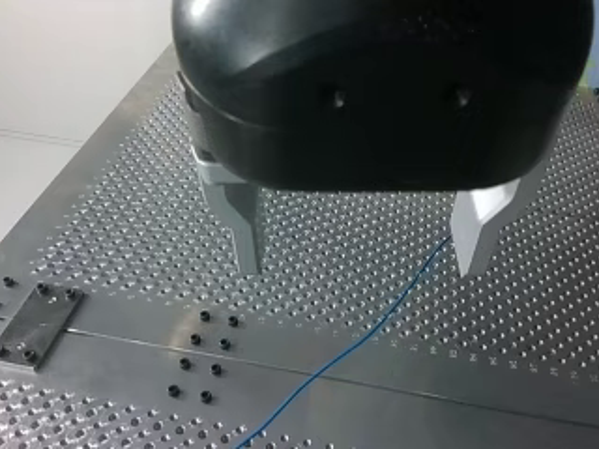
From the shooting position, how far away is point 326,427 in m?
0.501

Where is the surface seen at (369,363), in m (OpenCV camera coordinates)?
(0.069, 0.138, 0.557)

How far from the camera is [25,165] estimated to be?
1949 millimetres

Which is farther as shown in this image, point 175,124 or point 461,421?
point 175,124

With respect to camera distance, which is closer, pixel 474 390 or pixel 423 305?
pixel 474 390

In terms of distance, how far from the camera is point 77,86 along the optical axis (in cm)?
188.2

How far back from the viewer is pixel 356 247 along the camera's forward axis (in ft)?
2.245

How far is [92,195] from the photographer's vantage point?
72.9 cm

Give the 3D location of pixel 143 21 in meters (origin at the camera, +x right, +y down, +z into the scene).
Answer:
(-0.450, -0.585, 1.681)

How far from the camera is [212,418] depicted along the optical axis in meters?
0.504

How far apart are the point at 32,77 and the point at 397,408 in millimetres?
1797

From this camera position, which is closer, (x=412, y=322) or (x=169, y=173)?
(x=412, y=322)

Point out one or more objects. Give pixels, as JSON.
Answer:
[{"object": "cable", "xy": [364, 341]}]

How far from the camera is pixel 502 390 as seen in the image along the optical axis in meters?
0.541

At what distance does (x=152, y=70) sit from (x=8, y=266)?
479 millimetres

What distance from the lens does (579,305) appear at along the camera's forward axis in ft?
2.065

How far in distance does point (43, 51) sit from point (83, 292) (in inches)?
58.41

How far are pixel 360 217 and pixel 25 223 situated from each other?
0.402 m
